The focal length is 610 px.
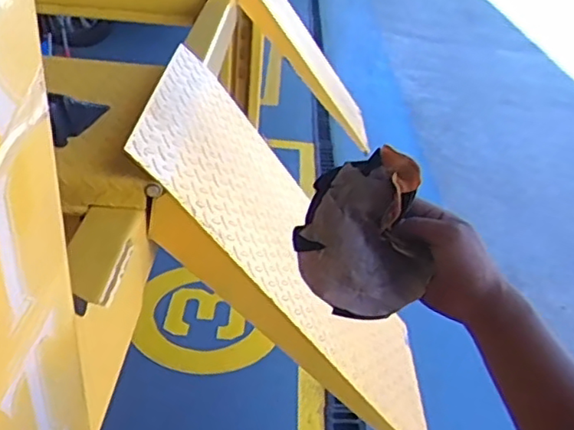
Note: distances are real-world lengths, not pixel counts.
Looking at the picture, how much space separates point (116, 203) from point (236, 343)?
1.420 meters

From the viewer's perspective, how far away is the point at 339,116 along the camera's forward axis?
8.635 feet

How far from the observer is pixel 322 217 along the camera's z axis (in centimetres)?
60.0

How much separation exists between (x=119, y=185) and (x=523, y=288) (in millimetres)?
2142

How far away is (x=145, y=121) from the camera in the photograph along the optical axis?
95.5cm

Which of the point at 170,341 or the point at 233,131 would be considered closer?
the point at 233,131

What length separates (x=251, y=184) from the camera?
1.193 m

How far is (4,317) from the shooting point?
26.3cm

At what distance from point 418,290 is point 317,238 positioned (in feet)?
0.371

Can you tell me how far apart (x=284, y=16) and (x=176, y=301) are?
121.4 centimetres

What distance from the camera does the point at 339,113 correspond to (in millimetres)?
2576

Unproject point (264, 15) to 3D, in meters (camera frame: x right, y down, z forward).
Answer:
(-0.090, -0.784, 2.379)

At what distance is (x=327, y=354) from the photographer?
111.7 cm

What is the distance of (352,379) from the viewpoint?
3.798 feet

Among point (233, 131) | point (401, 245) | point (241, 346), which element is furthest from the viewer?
point (241, 346)

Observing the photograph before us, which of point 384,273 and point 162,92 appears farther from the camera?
point 162,92

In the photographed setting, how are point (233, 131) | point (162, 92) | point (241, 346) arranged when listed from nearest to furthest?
1. point (162, 92)
2. point (233, 131)
3. point (241, 346)

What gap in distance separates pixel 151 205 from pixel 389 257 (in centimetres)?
43.4

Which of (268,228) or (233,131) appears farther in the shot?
(233,131)

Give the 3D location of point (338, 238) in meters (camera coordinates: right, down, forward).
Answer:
(0.050, 0.023, 0.595)

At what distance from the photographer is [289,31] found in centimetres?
243.9

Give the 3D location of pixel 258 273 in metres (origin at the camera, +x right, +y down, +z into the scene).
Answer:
(-0.048, 0.099, 1.018)

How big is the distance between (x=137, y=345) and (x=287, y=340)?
1.260 meters
